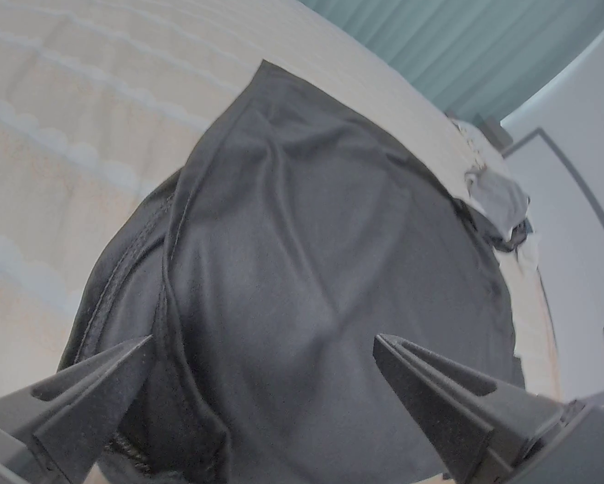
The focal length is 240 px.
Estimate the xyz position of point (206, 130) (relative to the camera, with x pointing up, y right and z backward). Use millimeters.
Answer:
(89, -74, -166)

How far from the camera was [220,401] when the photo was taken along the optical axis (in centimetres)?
10.3

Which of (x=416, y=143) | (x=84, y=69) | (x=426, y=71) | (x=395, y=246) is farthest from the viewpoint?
(x=426, y=71)

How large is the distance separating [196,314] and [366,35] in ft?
5.696

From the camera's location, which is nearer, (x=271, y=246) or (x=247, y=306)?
(x=247, y=306)

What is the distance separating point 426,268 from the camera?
0.273 m

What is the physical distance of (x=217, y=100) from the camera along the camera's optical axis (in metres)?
0.189

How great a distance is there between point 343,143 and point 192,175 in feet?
0.621

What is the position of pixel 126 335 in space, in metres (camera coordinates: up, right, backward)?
(-0.046, -0.080, -0.089)

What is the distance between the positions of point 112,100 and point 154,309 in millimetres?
162

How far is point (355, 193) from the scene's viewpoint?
0.239 m

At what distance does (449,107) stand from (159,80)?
1963mm

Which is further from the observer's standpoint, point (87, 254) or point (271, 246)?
point (271, 246)

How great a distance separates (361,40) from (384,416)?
1.752 meters

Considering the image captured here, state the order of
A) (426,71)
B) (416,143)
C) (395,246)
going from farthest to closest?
(426,71), (416,143), (395,246)

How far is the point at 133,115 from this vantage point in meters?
0.134

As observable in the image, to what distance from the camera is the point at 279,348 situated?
5.17 inches

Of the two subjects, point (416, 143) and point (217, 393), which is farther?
point (416, 143)

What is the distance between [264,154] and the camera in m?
0.179

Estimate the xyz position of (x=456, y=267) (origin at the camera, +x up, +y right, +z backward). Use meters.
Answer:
(-0.041, 0.232, -0.329)

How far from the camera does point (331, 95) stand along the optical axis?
34.1cm

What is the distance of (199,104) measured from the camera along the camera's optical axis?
175mm

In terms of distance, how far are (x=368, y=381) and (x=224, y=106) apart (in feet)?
0.845
